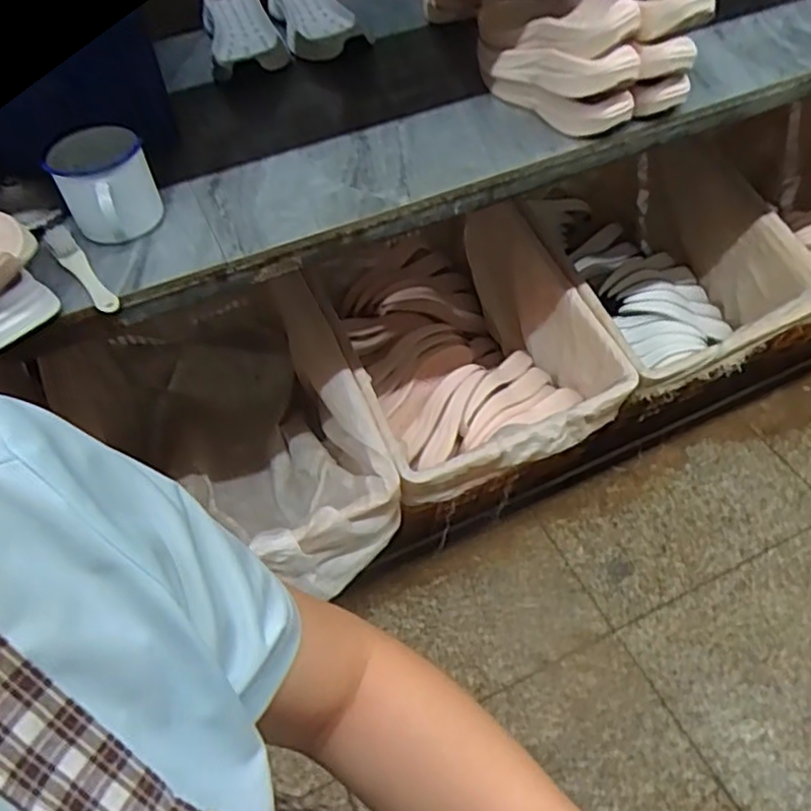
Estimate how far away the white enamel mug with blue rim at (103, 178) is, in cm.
76.0
